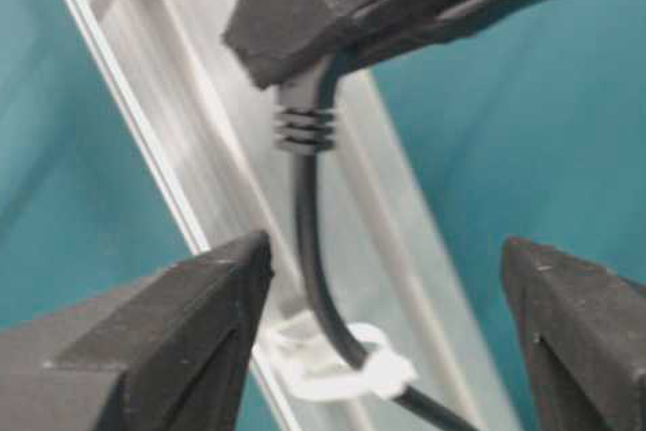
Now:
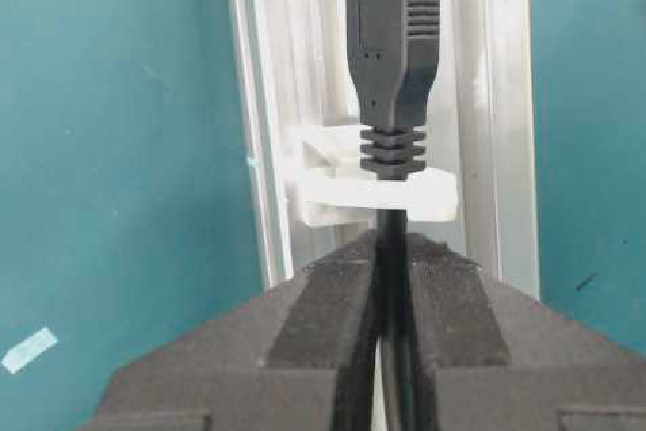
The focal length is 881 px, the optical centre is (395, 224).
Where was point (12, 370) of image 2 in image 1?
out of view
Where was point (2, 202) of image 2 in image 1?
out of view
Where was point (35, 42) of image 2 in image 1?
out of view
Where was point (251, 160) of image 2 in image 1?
out of view
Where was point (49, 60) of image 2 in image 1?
out of view
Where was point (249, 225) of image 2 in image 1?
out of view
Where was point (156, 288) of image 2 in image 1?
out of view
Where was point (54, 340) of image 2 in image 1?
out of view
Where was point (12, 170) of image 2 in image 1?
out of view
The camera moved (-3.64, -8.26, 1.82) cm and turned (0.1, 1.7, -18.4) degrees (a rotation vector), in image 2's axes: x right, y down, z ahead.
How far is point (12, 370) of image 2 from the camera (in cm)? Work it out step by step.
Same point in image 1: out of view, so can't triangulate
Depth by eye ≈ 19.1 cm
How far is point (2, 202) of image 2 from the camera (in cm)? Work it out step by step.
Same point in image 1: out of view, so can't triangulate
Depth by eye ≈ 18.3 cm
